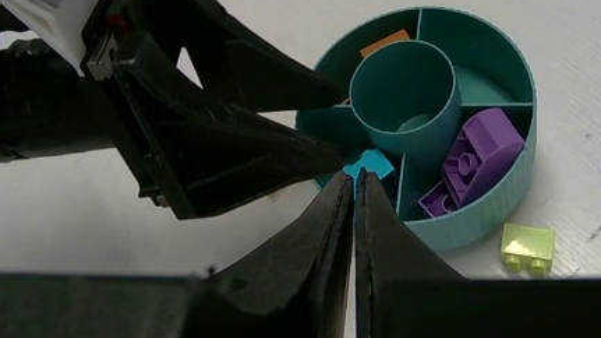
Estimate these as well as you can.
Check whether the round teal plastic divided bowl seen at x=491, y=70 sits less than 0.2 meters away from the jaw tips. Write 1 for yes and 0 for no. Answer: 0
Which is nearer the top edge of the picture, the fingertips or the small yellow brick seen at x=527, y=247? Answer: the fingertips
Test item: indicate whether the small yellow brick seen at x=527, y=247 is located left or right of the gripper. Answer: right
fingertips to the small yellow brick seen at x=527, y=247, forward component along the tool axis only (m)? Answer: 0.076 meters
